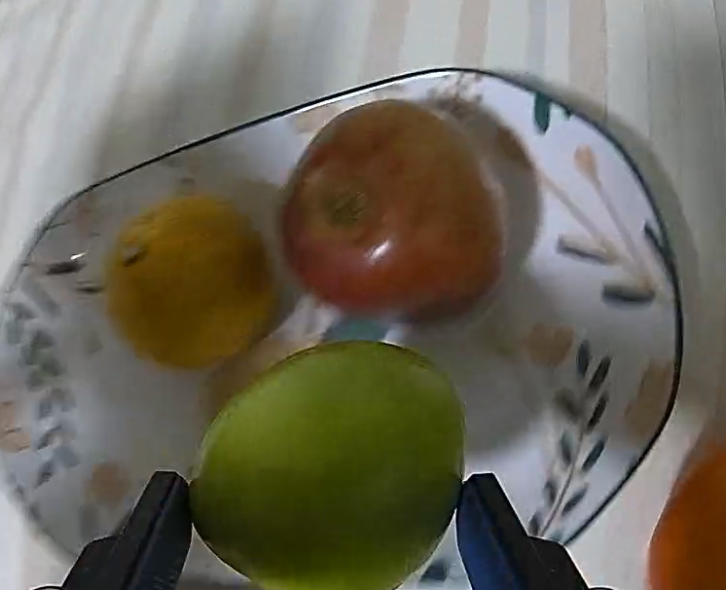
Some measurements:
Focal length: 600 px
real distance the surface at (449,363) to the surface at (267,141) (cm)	10.2
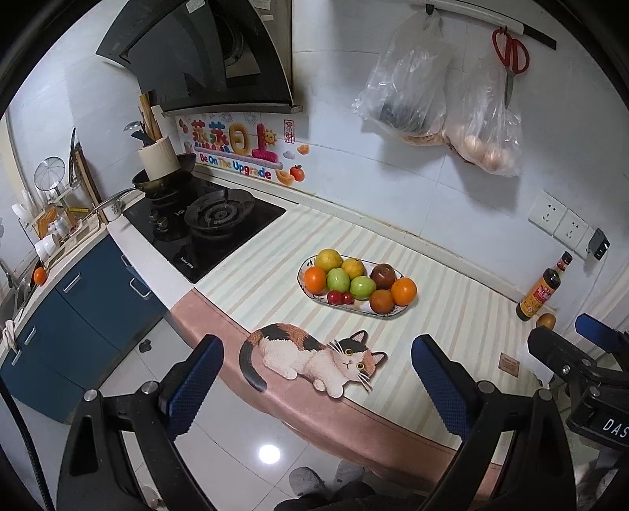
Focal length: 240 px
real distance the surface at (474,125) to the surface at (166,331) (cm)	173.8
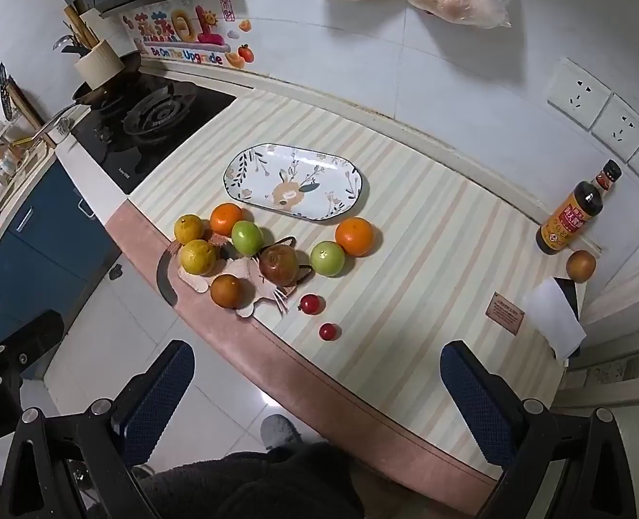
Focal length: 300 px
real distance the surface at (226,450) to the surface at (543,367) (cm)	119.7
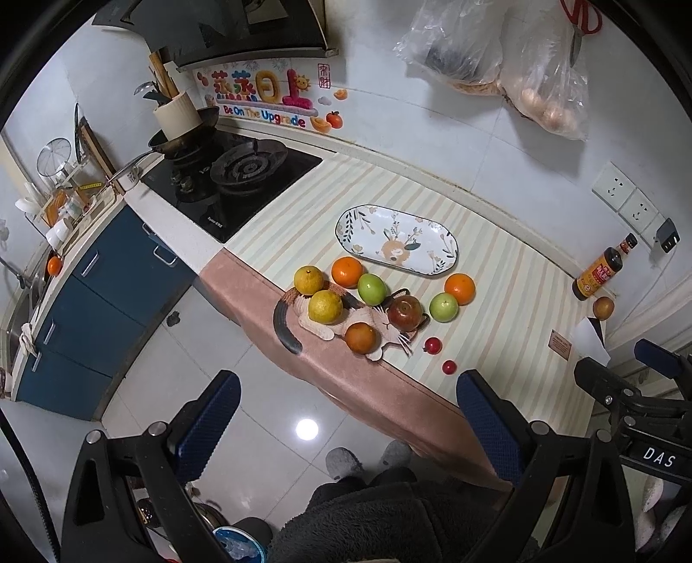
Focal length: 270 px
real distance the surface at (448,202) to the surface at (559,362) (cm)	50.4
